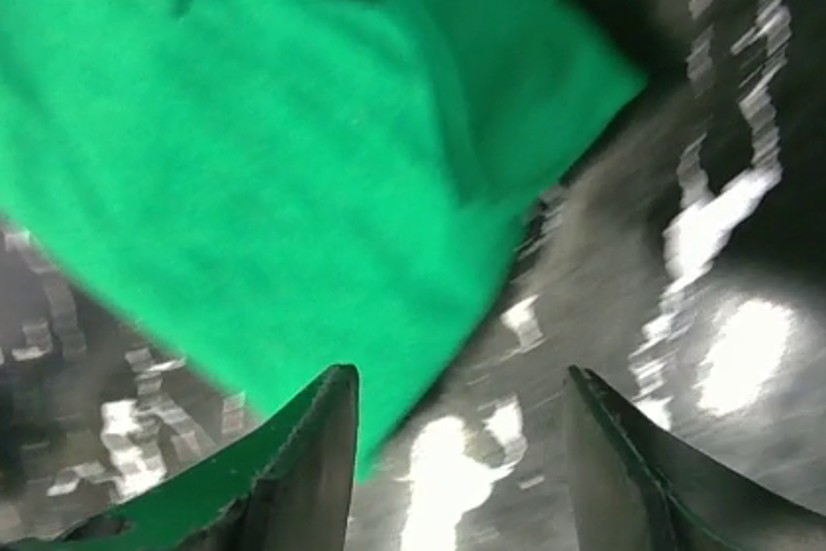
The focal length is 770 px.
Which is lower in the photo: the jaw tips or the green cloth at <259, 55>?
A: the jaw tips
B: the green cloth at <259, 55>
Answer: A: the jaw tips
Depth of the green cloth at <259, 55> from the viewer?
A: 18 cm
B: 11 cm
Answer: A: 18 cm
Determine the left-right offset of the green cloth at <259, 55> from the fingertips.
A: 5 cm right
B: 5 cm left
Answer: B: 5 cm left
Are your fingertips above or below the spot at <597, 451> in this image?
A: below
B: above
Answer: B: above
